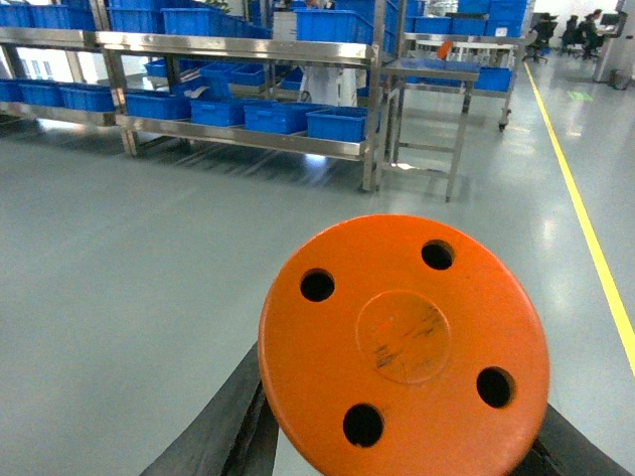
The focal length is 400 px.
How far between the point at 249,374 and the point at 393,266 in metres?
0.033

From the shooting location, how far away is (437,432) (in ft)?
0.202

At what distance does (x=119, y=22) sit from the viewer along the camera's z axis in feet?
8.420

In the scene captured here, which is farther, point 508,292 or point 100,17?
point 100,17

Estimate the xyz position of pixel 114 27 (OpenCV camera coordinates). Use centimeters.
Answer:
(-129.1, -133.9, 260.7)

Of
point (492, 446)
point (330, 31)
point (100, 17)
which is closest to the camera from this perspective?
point (492, 446)

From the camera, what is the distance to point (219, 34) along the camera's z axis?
2.466m

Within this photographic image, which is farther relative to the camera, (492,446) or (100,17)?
(100,17)

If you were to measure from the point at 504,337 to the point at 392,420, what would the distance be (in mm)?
22

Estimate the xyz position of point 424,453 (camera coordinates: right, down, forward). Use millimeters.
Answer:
(16, 33, 61)

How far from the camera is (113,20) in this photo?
2.576 meters

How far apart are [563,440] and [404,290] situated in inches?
1.47

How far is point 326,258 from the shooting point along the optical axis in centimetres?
6.8

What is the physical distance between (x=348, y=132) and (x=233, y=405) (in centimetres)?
240.4

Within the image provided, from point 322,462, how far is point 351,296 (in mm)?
26

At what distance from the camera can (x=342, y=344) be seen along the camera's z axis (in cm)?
6.5

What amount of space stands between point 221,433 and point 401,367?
31 millimetres

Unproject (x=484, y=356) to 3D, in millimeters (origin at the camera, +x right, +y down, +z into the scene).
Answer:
(27, 19, 64)

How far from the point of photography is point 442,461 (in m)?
0.060

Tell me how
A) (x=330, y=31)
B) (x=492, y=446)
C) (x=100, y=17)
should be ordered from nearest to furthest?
(x=492, y=446), (x=330, y=31), (x=100, y=17)

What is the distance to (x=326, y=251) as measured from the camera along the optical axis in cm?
6.8

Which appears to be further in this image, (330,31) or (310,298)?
(330,31)

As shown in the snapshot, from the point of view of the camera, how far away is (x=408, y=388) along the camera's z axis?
0.063 metres
